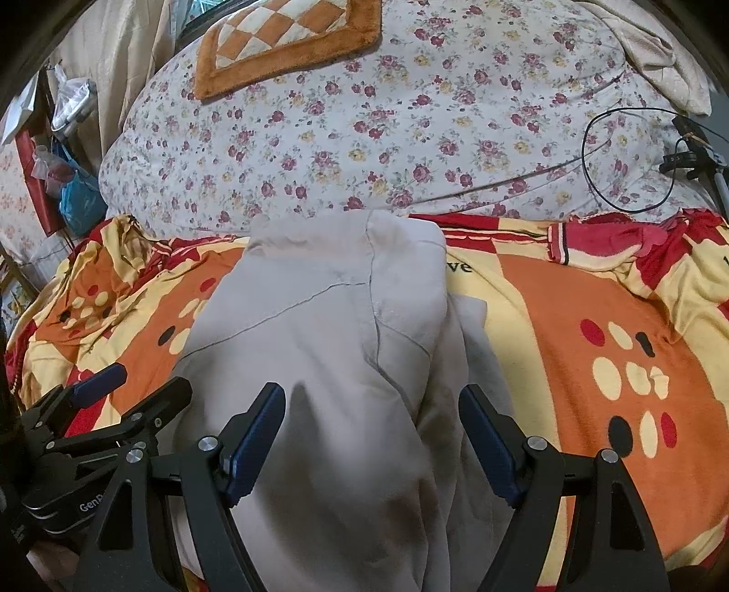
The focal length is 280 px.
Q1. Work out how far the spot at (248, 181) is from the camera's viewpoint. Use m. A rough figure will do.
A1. About 0.43 m from the camera.

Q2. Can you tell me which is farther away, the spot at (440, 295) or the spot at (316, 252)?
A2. The farther one is the spot at (316, 252).

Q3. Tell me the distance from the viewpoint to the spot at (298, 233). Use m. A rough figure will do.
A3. Close to 0.23 m.

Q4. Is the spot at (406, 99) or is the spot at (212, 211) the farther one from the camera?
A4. Probably the spot at (212, 211).

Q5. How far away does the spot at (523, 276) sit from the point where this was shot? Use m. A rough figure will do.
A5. The spot at (523, 276) sits about 0.27 m away.

